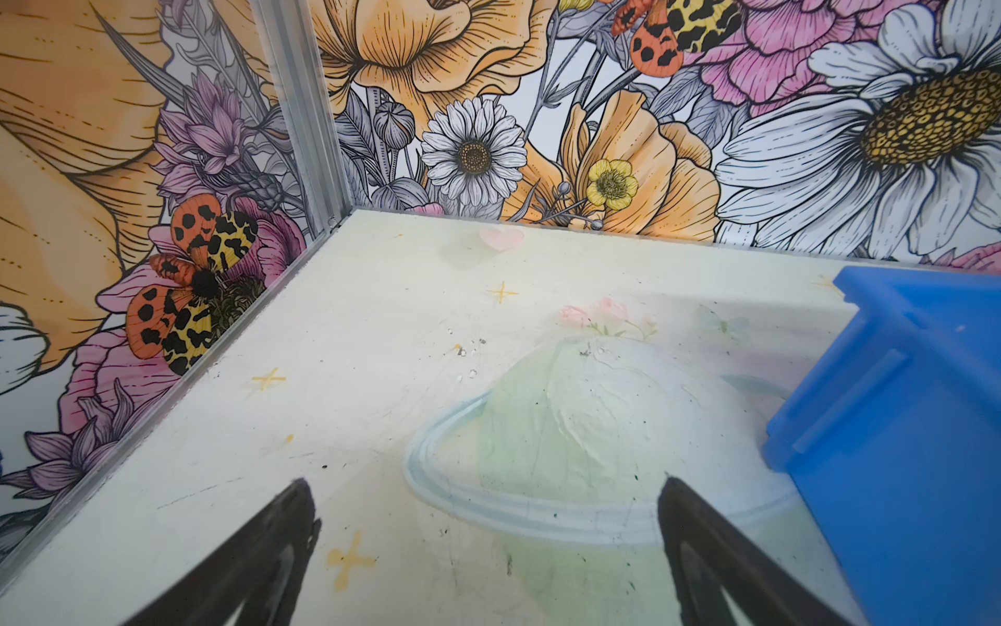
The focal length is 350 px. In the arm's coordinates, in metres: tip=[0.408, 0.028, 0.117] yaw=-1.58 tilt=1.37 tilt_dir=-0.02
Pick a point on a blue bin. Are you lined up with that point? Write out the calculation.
Blue bin: pixel (884, 435)
Spot straight below the gripper: (481, 620)
Offset right in the picture ≈ 0.174 m
Offset up in the picture ≈ 0.042 m
Picture right, in the arm's axes = (cos(yaw), sin(yaw)) = (cos(-1.58), sin(-1.58)) = (-0.009, -1.000)
Picture up, in the arm's axes = (-sin(yaw), cos(yaw)) = (1.000, -0.009)
Move = offset right * picture right + offset up * picture up = 0.174 * (-0.009, -1.000) + 0.042 * (1.000, -0.009) = (0.040, -0.174) m
Target = tip + move = (0.408, 0.028) + (0.040, -0.174) = (0.448, -0.146) m
Length of the move = sqrt(0.040^2 + (-0.174)^2) = 0.179 m
Lined up (within 0.02 m)? 0.179 >= 0.02, so no
